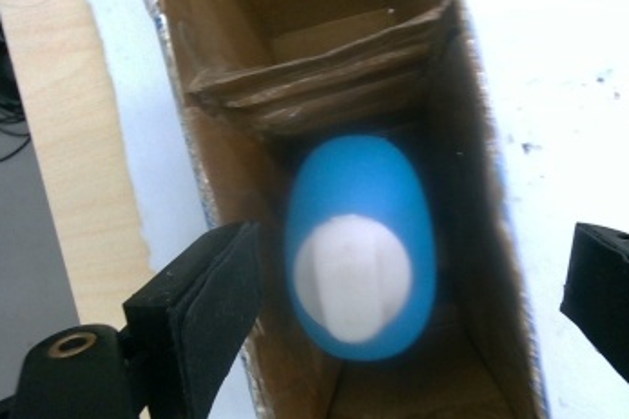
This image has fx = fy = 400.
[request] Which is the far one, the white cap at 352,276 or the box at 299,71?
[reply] The box.
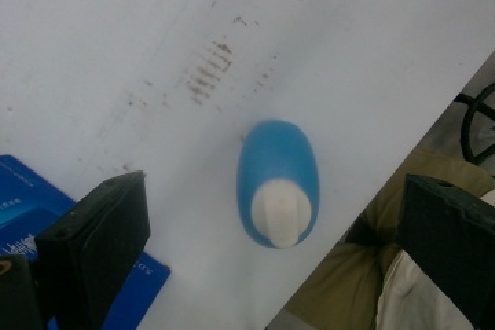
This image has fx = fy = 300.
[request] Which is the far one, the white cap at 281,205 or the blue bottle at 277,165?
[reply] The blue bottle.
